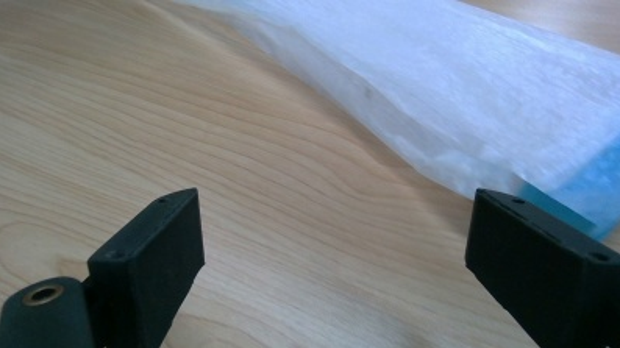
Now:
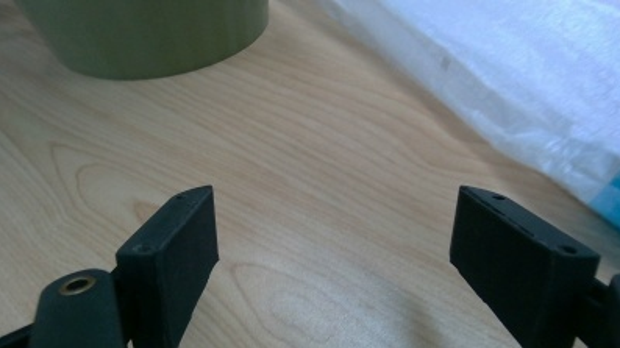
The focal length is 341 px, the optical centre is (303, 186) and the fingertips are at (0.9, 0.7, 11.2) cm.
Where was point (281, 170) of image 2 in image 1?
[213, 212]
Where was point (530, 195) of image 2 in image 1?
[453, 216]
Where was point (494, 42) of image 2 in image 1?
[418, 68]
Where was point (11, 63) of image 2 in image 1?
out of view
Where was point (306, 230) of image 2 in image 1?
[238, 272]
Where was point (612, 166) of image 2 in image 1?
[514, 184]
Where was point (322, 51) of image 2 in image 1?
[257, 86]
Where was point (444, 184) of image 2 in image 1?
[372, 212]
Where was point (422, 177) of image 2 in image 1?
[351, 206]
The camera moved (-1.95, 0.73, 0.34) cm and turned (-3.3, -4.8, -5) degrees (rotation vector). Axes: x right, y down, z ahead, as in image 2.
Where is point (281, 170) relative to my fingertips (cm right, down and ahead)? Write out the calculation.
In image 1: (213, 212)
Lens distortion: small
Without the rotation = (213, 212) rotated by (3.3, 4.8, 5) degrees = (242, 185)
Parallax in x = 242 − 281 = -39 px
Pixels from centre = 242 − 303 = -61 px
Depth = (focal length × move right − pixels from centre × move ahead) ÷ parallax = (341 × (-1.95) − (-61) × 0.34) ÷ (-39) = (-664.95 − (-20.74)) ÷ (-39) = -644.21 ÷ (-39) = 16.5 cm
Right of the camera = (x − centre x) × depth ÷ focal length = (281 − 303) × 16.5 ÷ 341 = -1.1 cm
Down from the camera = (y − centre y) × depth ÷ focal length = (170 − 186) × 16.5 ÷ 341 = -0.8 cm
Offset = (right, down, depth) − fingertips = (-1.1, -0.8, 16.5) − (0.9, 0.7, 11.2) = (-2.0, -1.5, 5.3) cm
Between the fingers? no
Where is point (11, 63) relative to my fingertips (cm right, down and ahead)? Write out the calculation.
In image 1: out of view, so can't triangulate
Estimated depth ≈ 23.4 cm
Right of the camera ≈ -20.2 cm
Down from the camera ≈ -8.6 cm
Offset = (right, down, depth) − fingertips = (-20.2, -8.6, 23.4) − (0.9, 0.7, 11.2) = (-21.1, -9.3, 12.2) cm
Between the fingers? no
